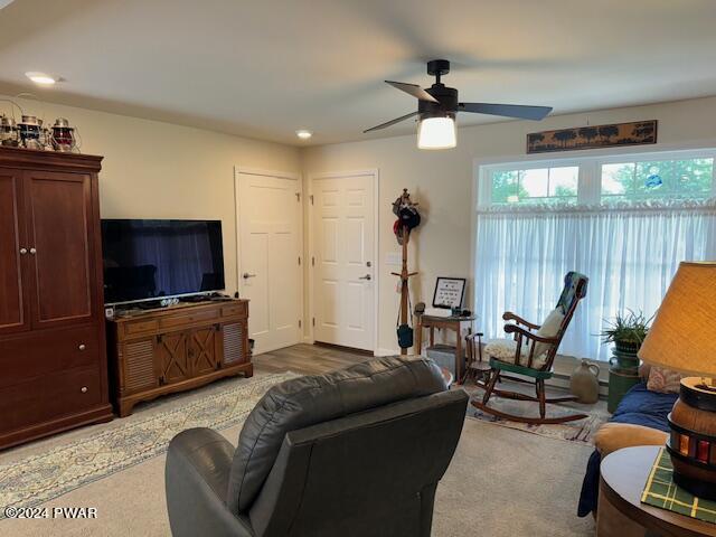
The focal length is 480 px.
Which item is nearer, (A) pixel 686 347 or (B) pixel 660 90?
(A) pixel 686 347

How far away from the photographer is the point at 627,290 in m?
3.99

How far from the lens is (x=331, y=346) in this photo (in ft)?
19.5

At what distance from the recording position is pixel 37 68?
2.87m

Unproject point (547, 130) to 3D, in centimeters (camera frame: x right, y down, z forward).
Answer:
(170, -124, 429)

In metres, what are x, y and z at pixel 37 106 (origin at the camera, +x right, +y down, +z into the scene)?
(-2.42, -1.22, 3.62)

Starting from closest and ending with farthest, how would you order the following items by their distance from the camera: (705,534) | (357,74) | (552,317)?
1. (705,534)
2. (357,74)
3. (552,317)

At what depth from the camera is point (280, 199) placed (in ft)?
18.5

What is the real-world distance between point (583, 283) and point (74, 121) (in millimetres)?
4104

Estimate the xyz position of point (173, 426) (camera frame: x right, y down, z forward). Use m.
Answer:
(-1.34, 1.16, 3.50)

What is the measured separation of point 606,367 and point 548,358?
1.01 m

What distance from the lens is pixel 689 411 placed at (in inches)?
54.9

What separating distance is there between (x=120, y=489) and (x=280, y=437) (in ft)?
6.28

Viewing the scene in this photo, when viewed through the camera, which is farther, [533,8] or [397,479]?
[533,8]

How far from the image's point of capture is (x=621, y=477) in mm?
1542

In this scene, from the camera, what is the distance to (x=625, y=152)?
155 inches

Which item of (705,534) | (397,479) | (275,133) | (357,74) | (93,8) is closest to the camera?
(705,534)

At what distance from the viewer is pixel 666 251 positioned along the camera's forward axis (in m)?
3.80

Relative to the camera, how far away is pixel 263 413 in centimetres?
135

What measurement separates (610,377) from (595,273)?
91 cm

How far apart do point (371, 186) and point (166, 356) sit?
2.81 meters

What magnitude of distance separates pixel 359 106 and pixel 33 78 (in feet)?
7.37

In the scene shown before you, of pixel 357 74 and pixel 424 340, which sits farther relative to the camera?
pixel 424 340
